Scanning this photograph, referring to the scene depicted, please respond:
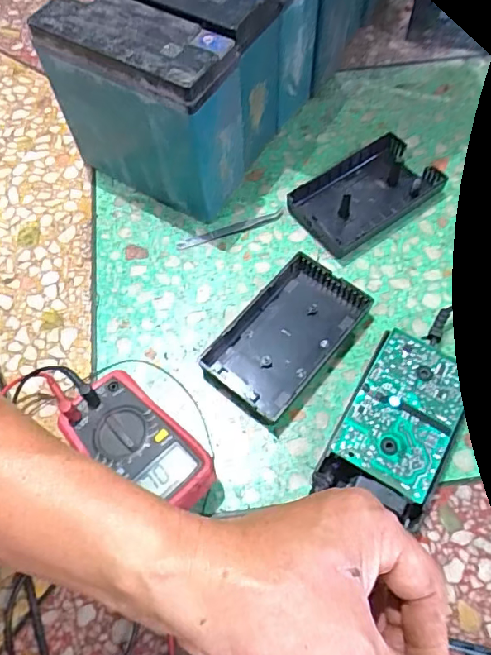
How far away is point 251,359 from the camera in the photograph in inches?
18.84

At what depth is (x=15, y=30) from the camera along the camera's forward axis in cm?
71.9

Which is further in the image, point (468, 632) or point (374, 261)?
point (374, 261)

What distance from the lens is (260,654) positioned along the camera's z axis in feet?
0.59

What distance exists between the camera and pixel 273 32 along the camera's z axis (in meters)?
0.50

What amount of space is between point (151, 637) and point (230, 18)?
1.655 ft

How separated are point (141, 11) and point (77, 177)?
196 mm

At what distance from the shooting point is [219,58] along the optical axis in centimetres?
43.4

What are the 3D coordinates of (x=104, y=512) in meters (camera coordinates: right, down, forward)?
(-0.052, 0.068, 0.192)

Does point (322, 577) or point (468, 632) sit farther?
point (468, 632)

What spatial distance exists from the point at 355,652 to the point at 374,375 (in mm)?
266

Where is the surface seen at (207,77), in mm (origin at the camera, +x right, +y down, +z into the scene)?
(-31, -205, 425)

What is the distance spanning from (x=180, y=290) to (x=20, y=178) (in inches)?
9.64

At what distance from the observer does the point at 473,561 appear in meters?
0.40

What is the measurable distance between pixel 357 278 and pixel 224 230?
0.486 feet

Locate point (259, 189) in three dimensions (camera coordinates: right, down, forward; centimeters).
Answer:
(1.6, -15.3, 57.7)

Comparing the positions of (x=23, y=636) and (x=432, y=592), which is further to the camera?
(x=23, y=636)

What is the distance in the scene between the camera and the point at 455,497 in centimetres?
42.1

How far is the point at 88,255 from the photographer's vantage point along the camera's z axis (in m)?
0.54

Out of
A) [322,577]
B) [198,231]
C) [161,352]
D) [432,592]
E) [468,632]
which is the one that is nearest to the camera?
[322,577]

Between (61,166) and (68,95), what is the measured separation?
0.10 metres

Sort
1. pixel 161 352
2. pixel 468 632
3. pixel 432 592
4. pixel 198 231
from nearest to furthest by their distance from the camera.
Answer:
pixel 432 592, pixel 468 632, pixel 161 352, pixel 198 231

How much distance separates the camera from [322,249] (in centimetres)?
53.5
